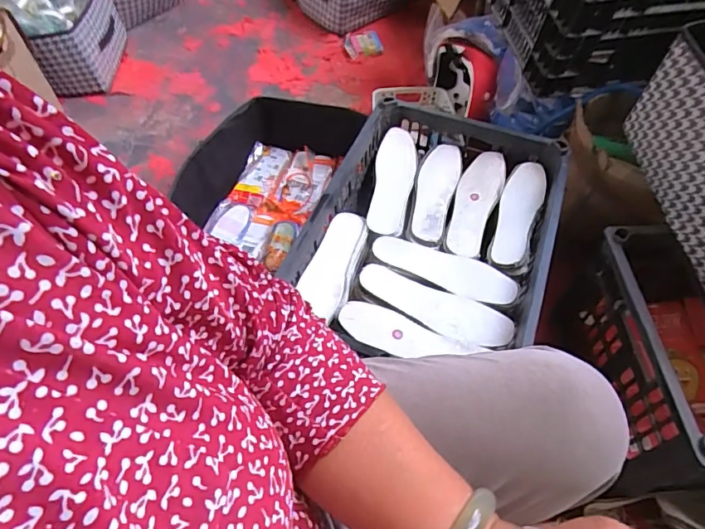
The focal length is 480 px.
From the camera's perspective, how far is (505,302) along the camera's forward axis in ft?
2.288

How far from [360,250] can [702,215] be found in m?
0.468

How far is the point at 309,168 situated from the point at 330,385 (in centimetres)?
84.2

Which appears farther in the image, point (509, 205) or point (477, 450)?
point (509, 205)

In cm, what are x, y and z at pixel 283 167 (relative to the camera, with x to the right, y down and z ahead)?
(-16.0, -22.5, 110.4)

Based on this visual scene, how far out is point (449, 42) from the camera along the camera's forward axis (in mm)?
1159

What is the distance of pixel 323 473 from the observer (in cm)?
28.5

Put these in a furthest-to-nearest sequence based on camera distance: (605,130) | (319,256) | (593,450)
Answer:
(605,130)
(319,256)
(593,450)

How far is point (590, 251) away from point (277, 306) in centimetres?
74.0

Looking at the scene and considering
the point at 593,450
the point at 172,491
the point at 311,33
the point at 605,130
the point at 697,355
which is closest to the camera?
the point at 172,491

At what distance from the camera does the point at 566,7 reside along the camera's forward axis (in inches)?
29.09

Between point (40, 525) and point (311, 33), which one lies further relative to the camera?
point (311, 33)

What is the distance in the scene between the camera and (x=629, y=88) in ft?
2.852

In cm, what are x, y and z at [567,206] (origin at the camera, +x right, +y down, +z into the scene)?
(40.2, -10.9, 89.4)

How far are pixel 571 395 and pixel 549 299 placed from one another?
61.1 cm

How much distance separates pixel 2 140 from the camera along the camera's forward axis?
16.2 centimetres

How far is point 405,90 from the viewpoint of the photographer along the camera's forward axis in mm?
1217

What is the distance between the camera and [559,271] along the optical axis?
3.052 ft

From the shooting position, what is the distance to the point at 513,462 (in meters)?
0.370

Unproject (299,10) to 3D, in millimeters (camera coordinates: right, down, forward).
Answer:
(-184, -875, 1649)

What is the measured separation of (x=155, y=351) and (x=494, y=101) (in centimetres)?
99.8

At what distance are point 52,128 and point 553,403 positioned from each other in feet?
1.194

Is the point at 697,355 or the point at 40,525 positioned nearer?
the point at 40,525
